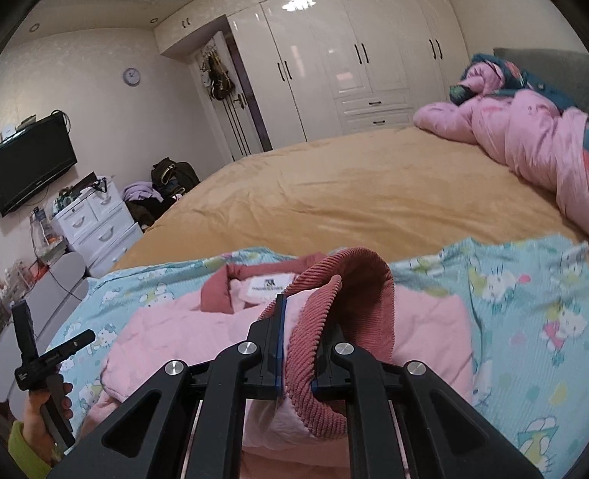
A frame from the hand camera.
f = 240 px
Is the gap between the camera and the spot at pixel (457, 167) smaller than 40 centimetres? no
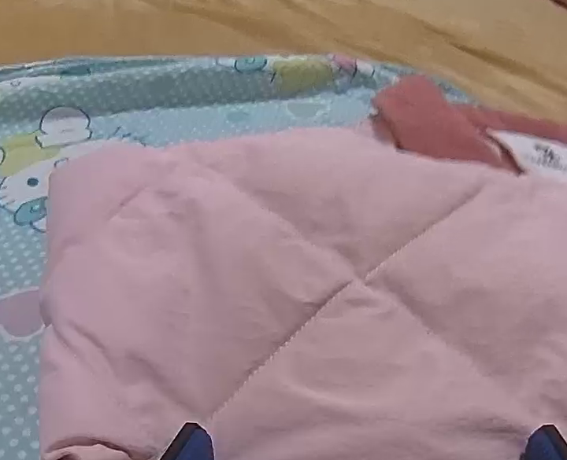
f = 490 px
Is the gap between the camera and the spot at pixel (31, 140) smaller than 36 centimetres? yes
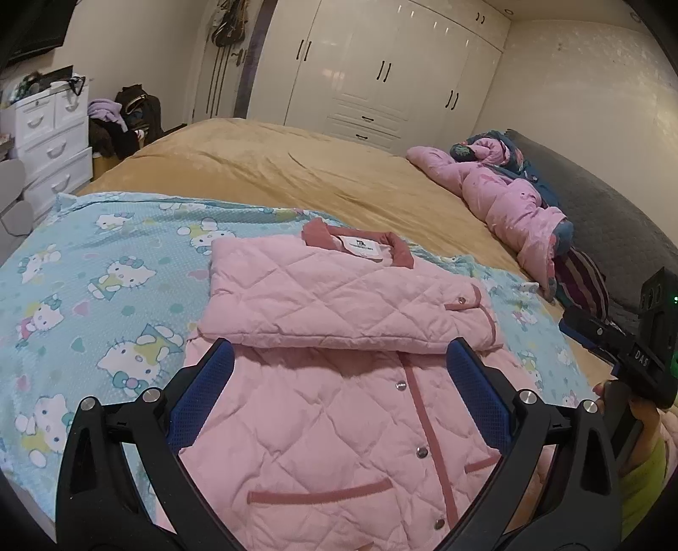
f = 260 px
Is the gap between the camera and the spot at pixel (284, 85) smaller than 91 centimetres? no
